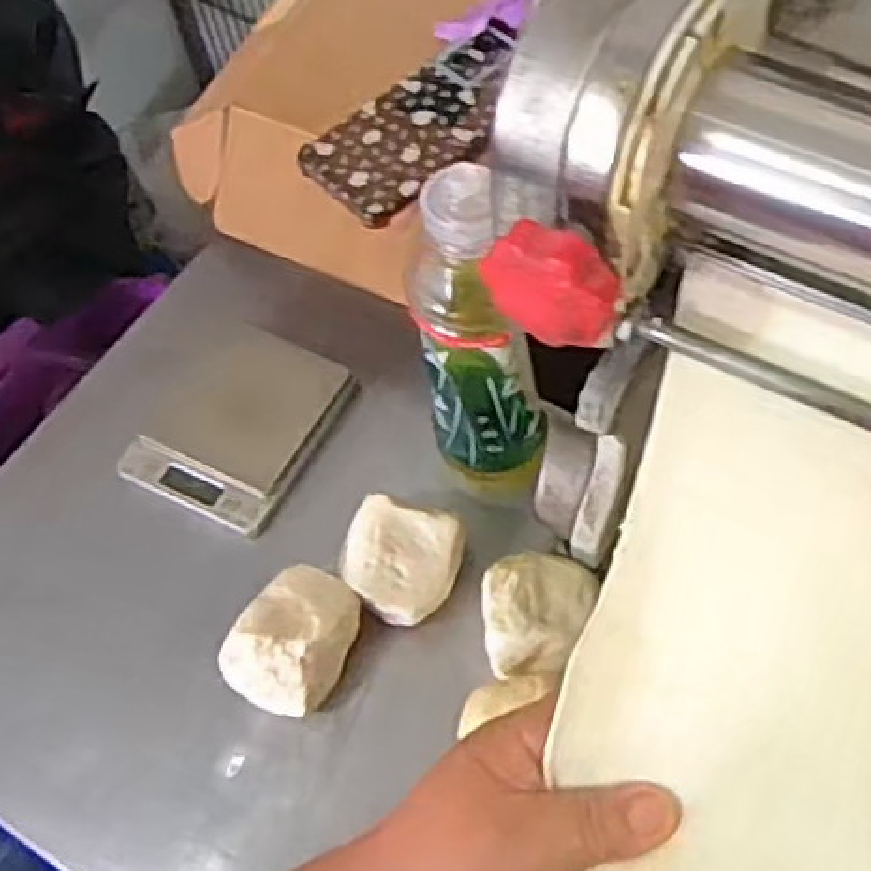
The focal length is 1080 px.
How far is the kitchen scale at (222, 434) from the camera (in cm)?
66.9
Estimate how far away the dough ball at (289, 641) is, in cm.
58.8
